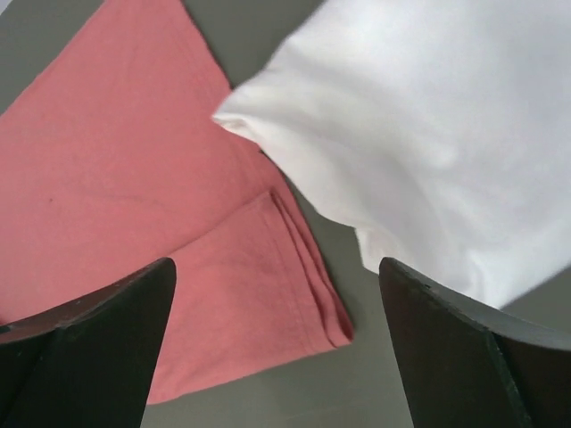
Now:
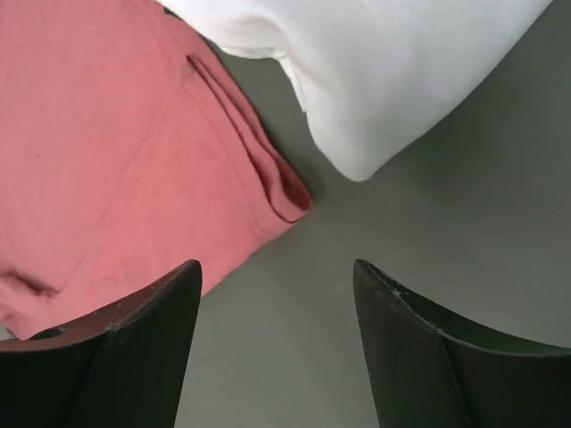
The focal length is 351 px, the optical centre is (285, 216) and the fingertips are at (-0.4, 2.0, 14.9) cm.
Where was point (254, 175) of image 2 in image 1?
[313, 303]
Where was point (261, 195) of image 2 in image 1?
[317, 322]
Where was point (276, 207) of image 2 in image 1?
[329, 335]
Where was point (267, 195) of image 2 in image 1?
[323, 324]
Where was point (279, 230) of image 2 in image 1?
[323, 351]
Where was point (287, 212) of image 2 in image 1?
[337, 340]
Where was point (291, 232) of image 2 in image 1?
[332, 354]
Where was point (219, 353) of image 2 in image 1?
out of view
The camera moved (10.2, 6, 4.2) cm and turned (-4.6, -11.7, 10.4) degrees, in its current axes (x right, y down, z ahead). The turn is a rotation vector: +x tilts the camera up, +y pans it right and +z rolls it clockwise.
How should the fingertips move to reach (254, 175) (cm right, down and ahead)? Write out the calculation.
Match in image 1: (313, 303)
Lens distortion: small
With the camera's turn undone = (313, 303) rotated by (4.6, 11.7, -10.4) degrees = (399, 263)
Shift in x = 399 - 254 = 145 px
Pixels from centre = 399 - 285 = 114 px
Depth = (focal length · move right - pixels from centre · move ahead) / shift = (351 · 10.2 - 114 · 4.2) / 145 = (3580.2 - 478.8) / 145 = 3101.4 / 145 = 21.4 cm
Right of the camera = (x - centre x) · depth / focal length = (254 - 285) · 21.4 / 351 = -1.9 cm
Down from the camera = (y - centre y) · depth / focal length = (175 - 216) · 21.4 / 351 = -2.5 cm
From the fingertips = (right, down, depth) - fingertips = (-1.9, -2.5, 21.4) - (-0.4, 2.0, 14.9) = (-1.5, -4.5, 6.5) cm
Between the fingers? no
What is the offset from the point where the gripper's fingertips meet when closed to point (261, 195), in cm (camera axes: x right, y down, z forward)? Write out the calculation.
Match in image 1: (317, 322)
Lens distortion: small
With the camera's turn undone = (317, 322) rotated by (4.6, 11.7, -10.4) degrees = (407, 282)
Shift in x = 407 - 261 = 146 px
Pixels from centre = 407 - 285 = 122 px
Depth = (focal length · move right - pixels from centre · move ahead) / shift = (351 · 10.2 - 122 · 4.2) / 146 = (3580.2 - 512.4) / 146 = 3067.8 / 146 = 21.0 cm
Right of the camera = (x - centre x) · depth / focal length = (261 - 285) · 21.0 / 351 = -1.4 cm
Down from the camera = (y - centre y) · depth / focal length = (195 - 216) · 21.0 / 351 = -1.3 cm
From the fingertips = (right, down, depth) - fingertips = (-1.4, -1.3, 21.0) - (-0.4, 2.0, 14.9) = (-1.0, -3.3, 6.1) cm
Between the fingers? no
